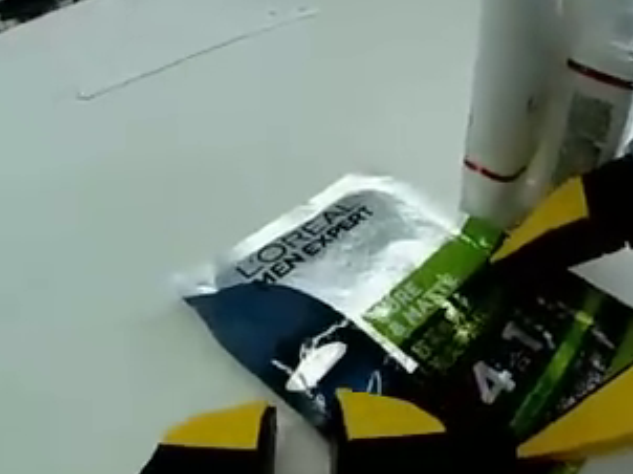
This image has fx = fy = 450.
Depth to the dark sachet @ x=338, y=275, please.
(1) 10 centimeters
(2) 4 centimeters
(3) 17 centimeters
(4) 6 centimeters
3

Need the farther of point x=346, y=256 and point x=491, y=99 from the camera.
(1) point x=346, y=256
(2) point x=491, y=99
1

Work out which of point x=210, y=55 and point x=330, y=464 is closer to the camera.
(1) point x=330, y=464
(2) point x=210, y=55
1

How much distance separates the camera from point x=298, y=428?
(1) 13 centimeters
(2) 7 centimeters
1

